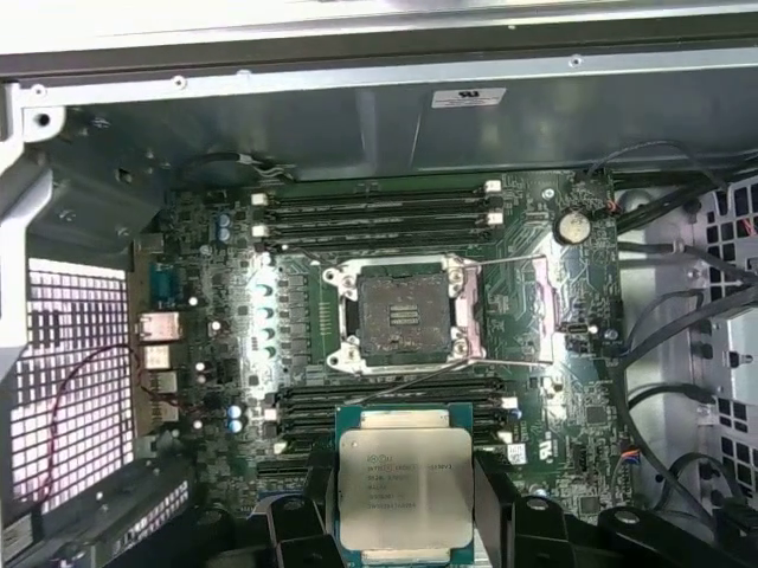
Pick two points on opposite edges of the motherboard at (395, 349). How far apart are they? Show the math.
True size ≈ 29.2 cm
Opposite edges: (162, 354), (620, 345)
Apparent size = sqrt((620 - 162)^2 + (354 - 345)^2) = 458 px
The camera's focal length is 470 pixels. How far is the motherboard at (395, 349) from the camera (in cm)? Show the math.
Depth = focal length * true size / apparent size = 470 * 29.2 / 458 = 30.0 cm
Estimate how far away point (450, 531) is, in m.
0.150
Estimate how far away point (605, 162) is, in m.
0.303
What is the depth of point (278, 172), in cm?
29.6
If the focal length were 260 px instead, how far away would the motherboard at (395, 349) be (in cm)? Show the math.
Depth = focal length * true size / apparent size = 260 * 29.2 / 458 = 16.6 cm
